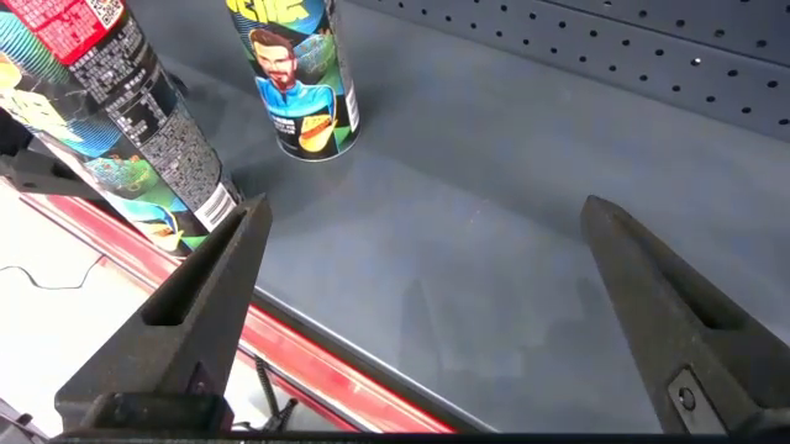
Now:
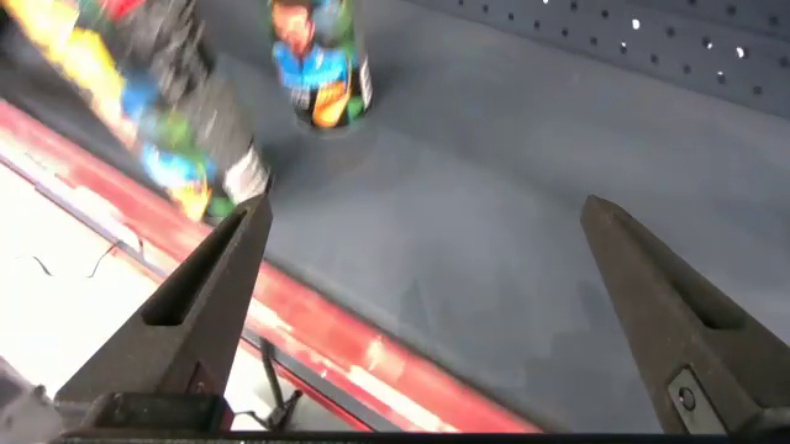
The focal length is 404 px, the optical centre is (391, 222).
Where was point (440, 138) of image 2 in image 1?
[429, 163]
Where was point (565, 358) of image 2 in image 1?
[558, 396]
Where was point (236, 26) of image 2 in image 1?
[220, 44]
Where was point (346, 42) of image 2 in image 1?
[330, 72]
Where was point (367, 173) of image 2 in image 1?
[355, 201]
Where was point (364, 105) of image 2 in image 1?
[351, 130]
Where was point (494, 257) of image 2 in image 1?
[485, 289]
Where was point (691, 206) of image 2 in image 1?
[683, 232]
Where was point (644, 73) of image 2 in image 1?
[634, 91]
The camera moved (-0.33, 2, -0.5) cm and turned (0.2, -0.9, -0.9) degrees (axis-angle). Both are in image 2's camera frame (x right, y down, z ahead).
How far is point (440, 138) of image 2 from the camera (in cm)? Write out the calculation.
In image 1: (429, 163)
Lens distortion: small
Without the rotation = (429, 163) rotated by (-0.2, 0.9, 0.9) degrees = (436, 165)
Disparity in y = 165 − 138 = 27 px
Pixels from centre = 165 − 222 = -57 px
Depth = (focal length × move down − pixels from centre × move ahead) / disparity = (404 × 2 − (-57) × (-0.5)) / 27 = (808 − 28.5) / 27 = 779.5 / 27 = 28.9 cm
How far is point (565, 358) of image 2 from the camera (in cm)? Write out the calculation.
In image 1: (558, 396)
Lens distortion: small
Without the rotation = (558, 396) rotated by (-0.2, 0.9, 0.9) degrees = (563, 402)
Disparity in y = 402 − 358 = 44 px
Pixels from centre = 402 − 222 = 180 px
Depth = (focal length × move down − pixels from centre × move ahead) / disparity = (404 × 2 − 180 × (-0.5)) / 44 = (808 − (-90)) / 44 = 898 / 44 = 20.4 cm
